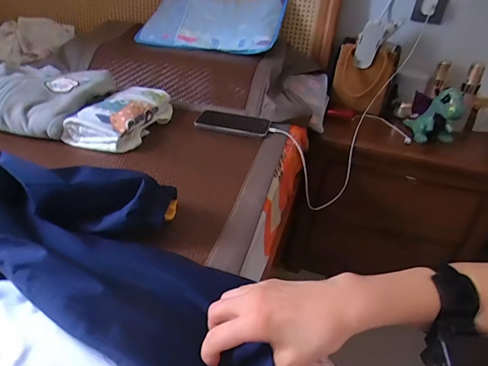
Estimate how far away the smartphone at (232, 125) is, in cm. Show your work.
Edges: (197, 118), (268, 129)
Physical size parallel to the image plane ≈ 16.2 cm
Size in the image = √((268 - 197)² + (129 - 118)²) = 72 px
Focal length ≈ 360 px
Depth = focal length · physical size / size in the image = 360 · 16.2 / 72 = 81.0 cm
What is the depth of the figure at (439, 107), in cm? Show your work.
Edges: (413, 138), (464, 99)
Physical size parallel to the image plane ≈ 16.4 cm
Size in the image = √((464 - 413)² + (138 - 99)²) = 64 px
Depth = focal length · physical size / size in the image = 360 · 16.4 / 64 = 92.2 cm
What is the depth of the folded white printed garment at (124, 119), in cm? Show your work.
Edges: (64, 142), (168, 94)
Physical size parallel to the image plane ≈ 23.8 cm
Size in the image = √((168 - 64)² + (142 - 94)²) = 115 px
Depth = focal length · physical size / size in the image = 360 · 23.8 / 115 = 74.5 cm
